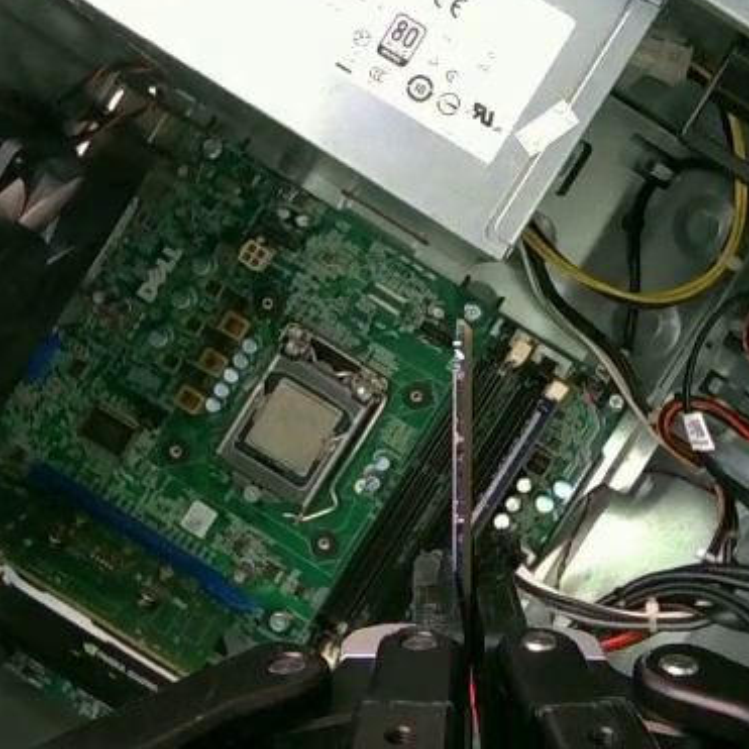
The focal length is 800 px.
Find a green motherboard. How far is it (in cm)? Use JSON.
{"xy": [206, 465], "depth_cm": 34.3}
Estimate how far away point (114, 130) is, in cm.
28.6
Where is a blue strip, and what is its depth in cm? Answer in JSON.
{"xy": [45, 477], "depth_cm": 33.2}
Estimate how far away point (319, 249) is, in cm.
34.3
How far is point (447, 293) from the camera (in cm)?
34.4
